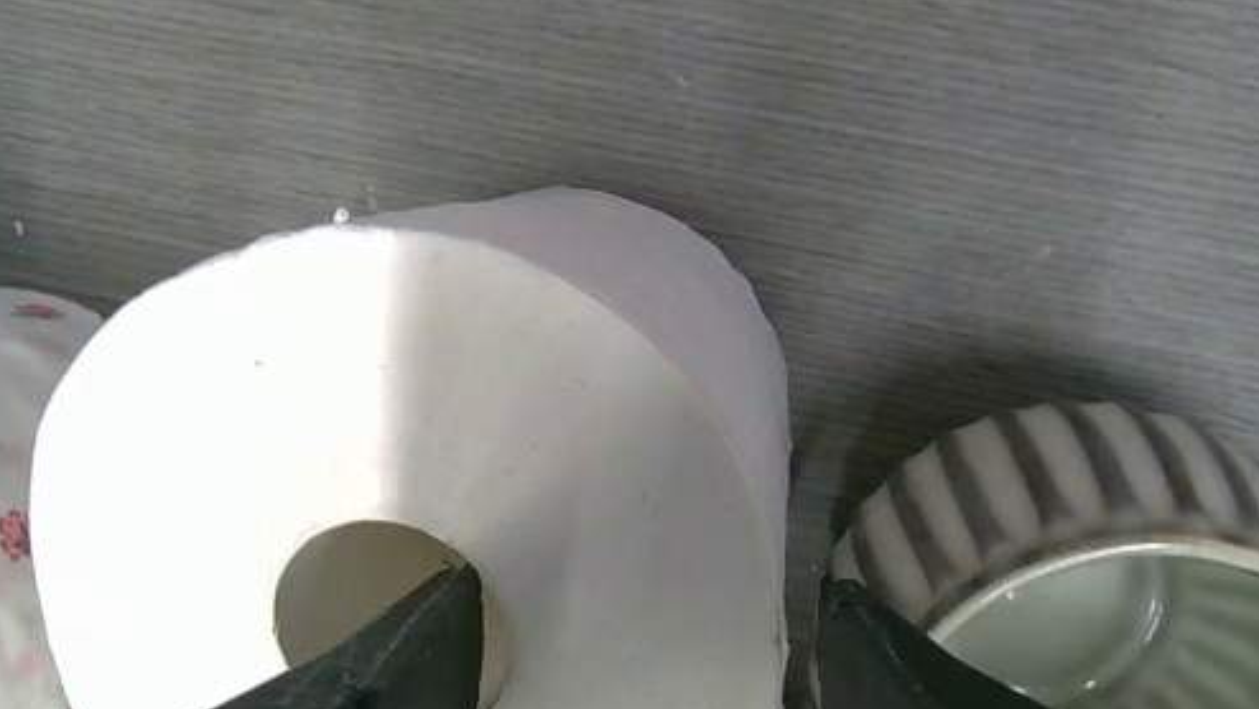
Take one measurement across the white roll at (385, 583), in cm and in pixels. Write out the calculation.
Actual span ≈ 10.7 cm
Opposite edges: (46, 616), (781, 545)
Apparent span = √((781 − 46)² + (616 − 545)²) = 738 px
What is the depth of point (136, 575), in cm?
14.1
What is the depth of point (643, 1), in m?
0.20
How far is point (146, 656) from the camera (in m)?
0.14
